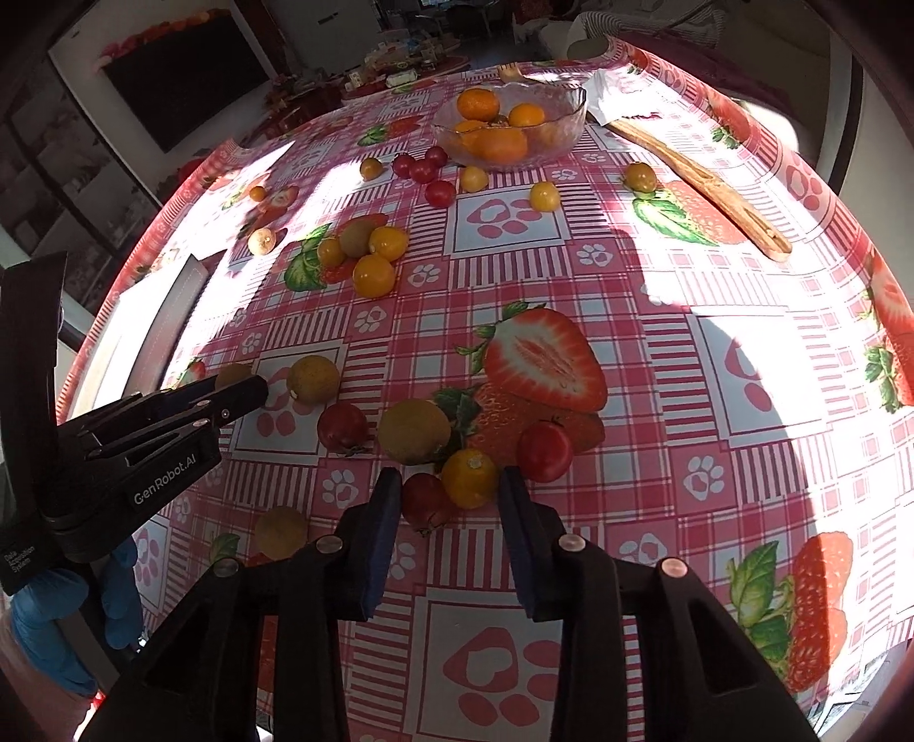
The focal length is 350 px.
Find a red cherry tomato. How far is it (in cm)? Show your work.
Position in the image: (544, 447)
Edge pixels: (544, 421), (544, 482)
Apparent span = 482 - 421 = 61 px
Physical span ≈ 2.2 cm
Distance = focal length × physical span / apparent span = 350 × 2.2 / 61 = 12.6 cm
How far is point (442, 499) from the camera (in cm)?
12.4
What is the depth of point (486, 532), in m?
0.12
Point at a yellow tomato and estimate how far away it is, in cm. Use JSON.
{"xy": [388, 243], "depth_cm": 19.4}
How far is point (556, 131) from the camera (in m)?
0.18
